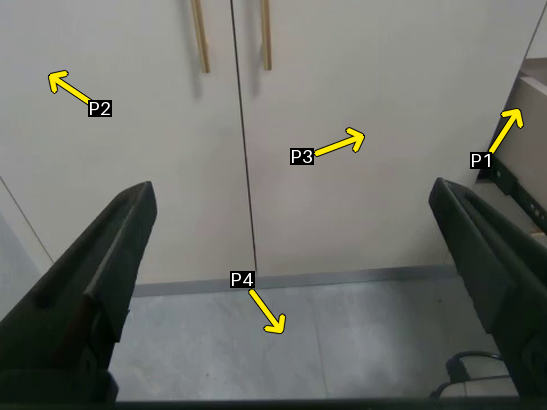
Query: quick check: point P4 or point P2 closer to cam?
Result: Point P2 is nearer the lens.
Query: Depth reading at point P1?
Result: 581 millimeters or so.
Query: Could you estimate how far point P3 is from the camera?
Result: 608 millimeters or so.
